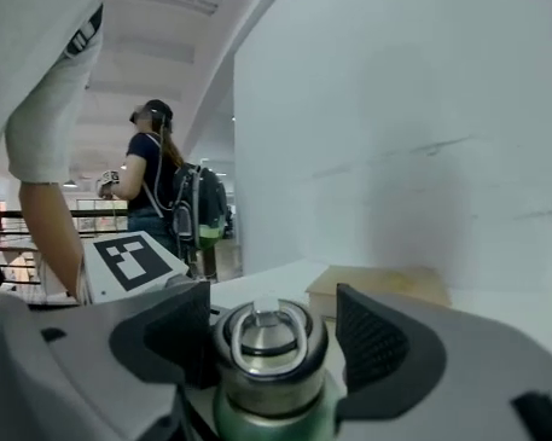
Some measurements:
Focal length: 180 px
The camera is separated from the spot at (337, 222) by 0.524 meters.
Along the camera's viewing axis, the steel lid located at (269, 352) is 0.065 meters out.
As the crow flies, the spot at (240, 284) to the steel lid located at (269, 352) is 0.441 meters.
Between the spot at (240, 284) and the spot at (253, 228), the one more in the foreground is the spot at (240, 284).
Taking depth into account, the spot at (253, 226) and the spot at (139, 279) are 0.857 meters apart.
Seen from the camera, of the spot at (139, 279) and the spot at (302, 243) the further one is the spot at (302, 243).
